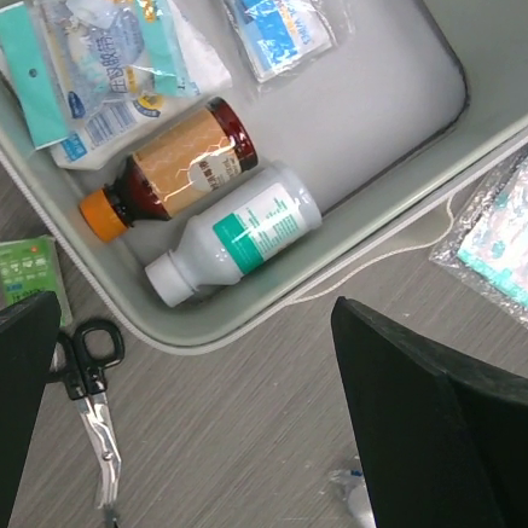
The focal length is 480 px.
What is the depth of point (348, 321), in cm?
13.3
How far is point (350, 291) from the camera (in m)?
0.311
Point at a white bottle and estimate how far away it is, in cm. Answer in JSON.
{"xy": [228, 241], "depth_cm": 25.5}
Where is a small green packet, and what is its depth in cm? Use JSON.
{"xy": [27, 262], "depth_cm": 28.5}
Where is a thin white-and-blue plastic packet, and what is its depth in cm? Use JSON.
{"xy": [88, 48], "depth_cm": 24.8}
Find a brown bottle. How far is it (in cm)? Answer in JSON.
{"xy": [189, 162], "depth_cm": 25.1}
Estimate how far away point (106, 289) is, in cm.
22.4
